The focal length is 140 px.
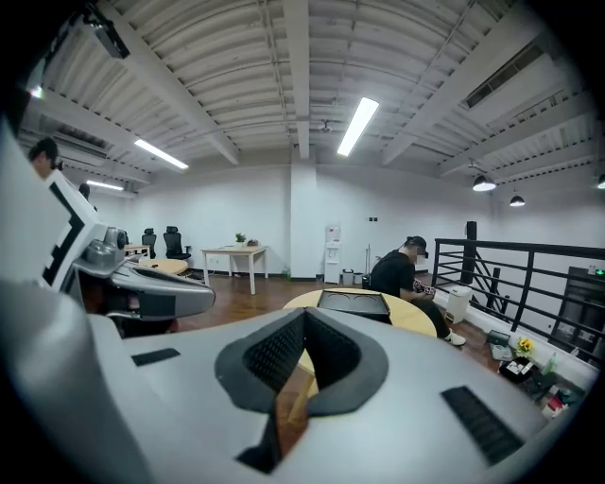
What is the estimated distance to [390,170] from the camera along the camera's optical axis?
2.87 meters

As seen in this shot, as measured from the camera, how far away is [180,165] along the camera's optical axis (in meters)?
2.04

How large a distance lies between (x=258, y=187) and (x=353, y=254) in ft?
8.36

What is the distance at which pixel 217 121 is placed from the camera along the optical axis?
1.78m

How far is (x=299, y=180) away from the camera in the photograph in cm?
280.7

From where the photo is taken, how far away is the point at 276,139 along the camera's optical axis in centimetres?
253.6

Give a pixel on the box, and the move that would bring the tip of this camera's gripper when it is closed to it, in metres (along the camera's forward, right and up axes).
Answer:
(354, 303), offset (0.336, 0.175, -0.164)

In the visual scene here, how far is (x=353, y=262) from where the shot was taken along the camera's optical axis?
2.99 meters

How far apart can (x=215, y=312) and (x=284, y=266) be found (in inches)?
67.64

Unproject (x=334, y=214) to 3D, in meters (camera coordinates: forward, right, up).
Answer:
(2.971, 0.643, 0.535)

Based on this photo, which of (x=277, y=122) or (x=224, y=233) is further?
(x=224, y=233)

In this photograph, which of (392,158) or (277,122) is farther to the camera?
(392,158)

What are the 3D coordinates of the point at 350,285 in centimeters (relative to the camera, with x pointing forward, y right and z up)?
(260.6, 89.0, -87.9)

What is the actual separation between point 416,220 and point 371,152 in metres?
1.91

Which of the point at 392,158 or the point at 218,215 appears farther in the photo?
the point at 218,215

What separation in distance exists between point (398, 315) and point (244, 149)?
3.74 metres

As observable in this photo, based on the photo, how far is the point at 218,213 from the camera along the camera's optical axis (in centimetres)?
306.5

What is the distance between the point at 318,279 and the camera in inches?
117.60
